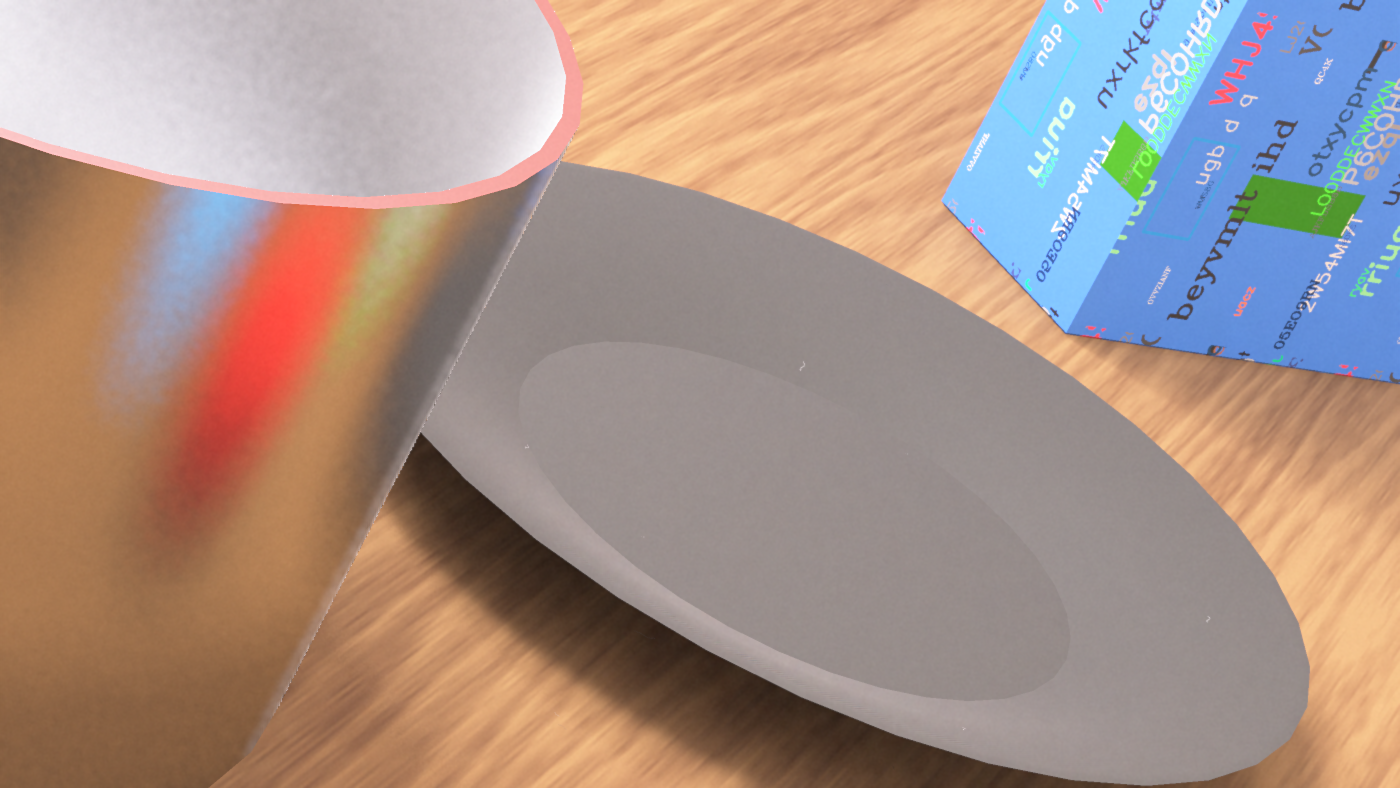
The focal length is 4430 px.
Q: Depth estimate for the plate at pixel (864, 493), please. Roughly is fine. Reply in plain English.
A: In this image, the depth of the plate at pixel (864, 493) is roughly 35 inches.
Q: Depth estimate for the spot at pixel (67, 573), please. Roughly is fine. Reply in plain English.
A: In this image, the depth of the spot at pixel (67, 573) is roughly 25 inches.
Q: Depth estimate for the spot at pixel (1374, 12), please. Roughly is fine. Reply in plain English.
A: In this image, the depth of the spot at pixel (1374, 12) is roughly 40 inches.
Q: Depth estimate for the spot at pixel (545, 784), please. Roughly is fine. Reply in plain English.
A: In this image, the depth of the spot at pixel (545, 784) is roughly 29 inches.
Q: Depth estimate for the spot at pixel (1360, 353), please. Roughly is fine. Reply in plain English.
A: In this image, the depth of the spot at pixel (1360, 353) is roughly 43 inches.
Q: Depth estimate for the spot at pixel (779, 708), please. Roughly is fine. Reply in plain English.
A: In this image, the depth of the spot at pixel (779, 708) is roughly 32 inches.
